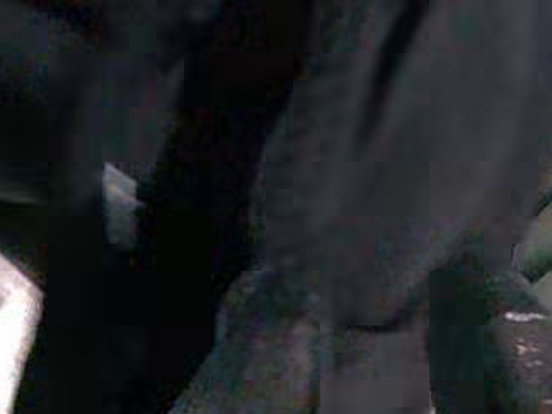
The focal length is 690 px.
Looking through the camera, the point at (493, 365) is about 6.5 cm away.
The distance from the camera to the point at (297, 259) exceeds that to the point at (253, 409) by 2.6 cm.
In this image, the depth of the point at (207, 380) is roughly 6.9 cm.
